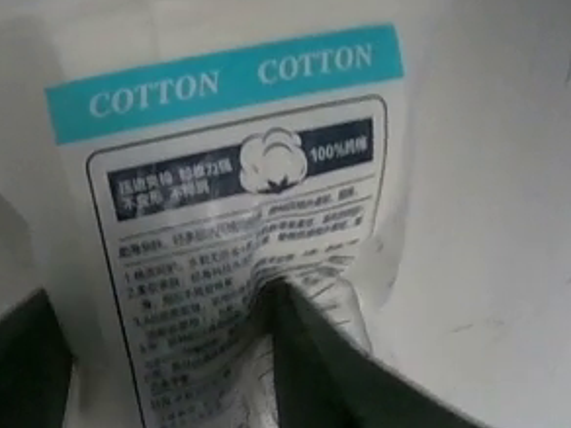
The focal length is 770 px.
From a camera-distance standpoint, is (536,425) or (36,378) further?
(536,425)

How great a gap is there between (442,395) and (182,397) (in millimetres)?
117

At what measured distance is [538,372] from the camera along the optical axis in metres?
0.27

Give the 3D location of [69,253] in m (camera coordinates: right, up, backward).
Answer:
(-0.041, -0.007, -0.142)

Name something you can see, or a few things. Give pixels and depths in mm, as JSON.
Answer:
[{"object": "white cotton packet", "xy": [233, 104], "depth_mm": 140}]

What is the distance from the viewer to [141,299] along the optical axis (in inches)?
5.74

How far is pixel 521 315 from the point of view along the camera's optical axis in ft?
0.82

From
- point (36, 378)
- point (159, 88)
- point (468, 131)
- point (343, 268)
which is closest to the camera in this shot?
point (36, 378)

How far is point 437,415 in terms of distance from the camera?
87 mm

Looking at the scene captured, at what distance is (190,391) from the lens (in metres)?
0.16

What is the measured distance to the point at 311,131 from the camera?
0.481ft

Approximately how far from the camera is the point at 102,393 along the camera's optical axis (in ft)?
0.51

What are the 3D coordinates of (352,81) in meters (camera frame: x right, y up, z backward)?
(0.013, 0.025, -0.149)

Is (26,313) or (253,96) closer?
(26,313)

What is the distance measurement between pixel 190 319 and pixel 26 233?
1.54 inches

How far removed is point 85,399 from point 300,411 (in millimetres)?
64

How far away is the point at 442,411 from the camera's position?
3.47 inches

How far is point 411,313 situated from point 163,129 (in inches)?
4.51
